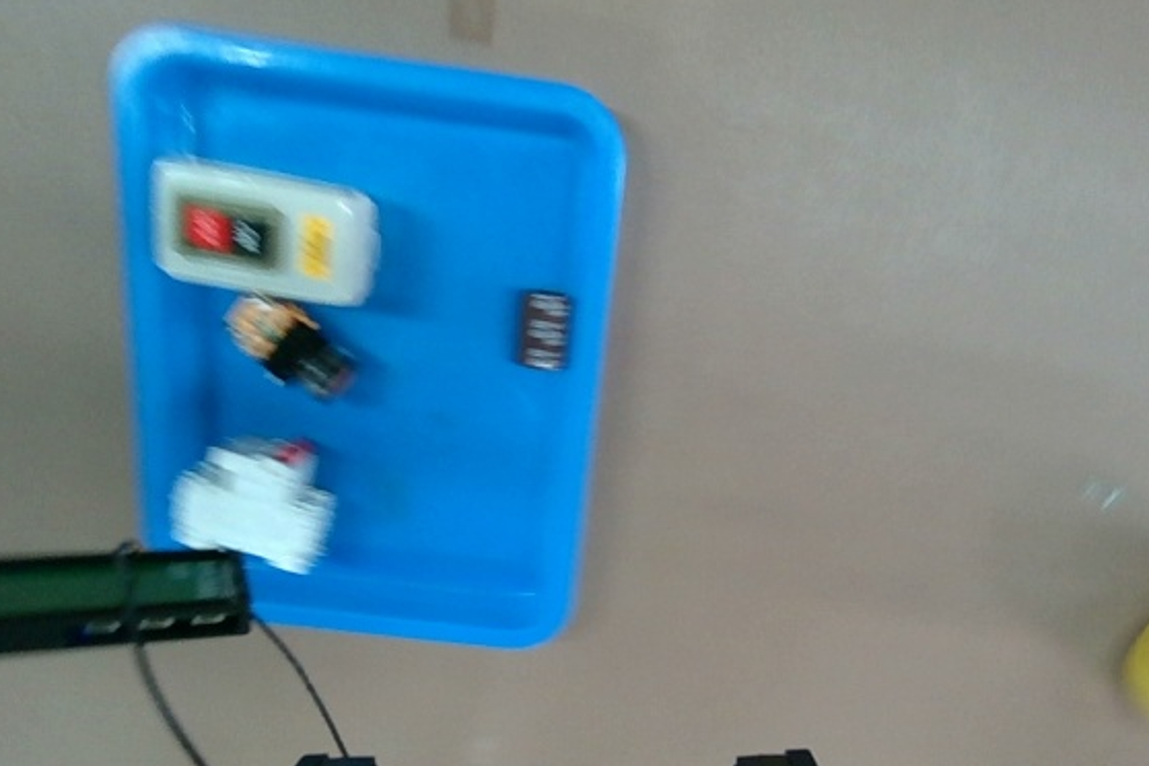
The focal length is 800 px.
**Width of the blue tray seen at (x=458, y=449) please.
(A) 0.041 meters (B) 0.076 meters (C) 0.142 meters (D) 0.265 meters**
D

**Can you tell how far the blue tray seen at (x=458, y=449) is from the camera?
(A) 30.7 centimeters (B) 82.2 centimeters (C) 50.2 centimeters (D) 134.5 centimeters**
C

